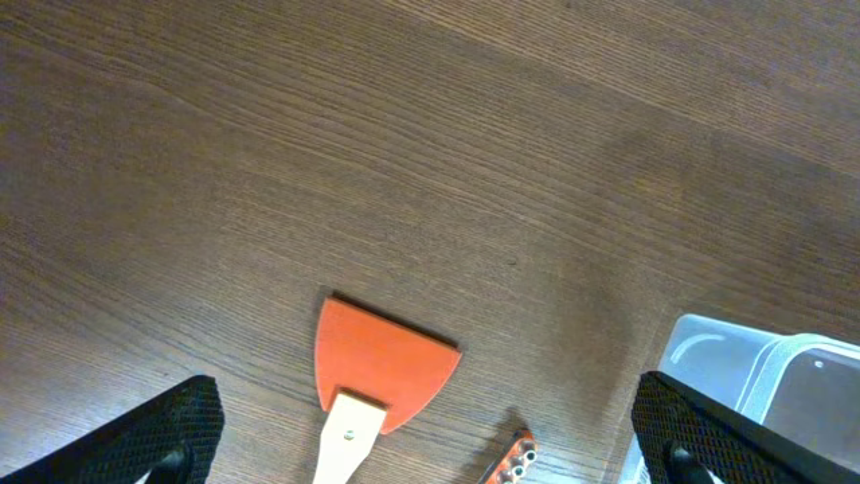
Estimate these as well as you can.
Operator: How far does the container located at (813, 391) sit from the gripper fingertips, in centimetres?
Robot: 34.7 centimetres
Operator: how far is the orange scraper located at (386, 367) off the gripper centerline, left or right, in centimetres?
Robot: Left 3.0 centimetres
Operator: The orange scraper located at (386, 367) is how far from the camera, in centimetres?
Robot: 29.2 centimetres
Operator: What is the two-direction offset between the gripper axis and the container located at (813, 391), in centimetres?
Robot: Right 26.8 centimetres; down 15.5 centimetres
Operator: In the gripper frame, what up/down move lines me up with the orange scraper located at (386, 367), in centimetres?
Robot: Down 13.1 centimetres
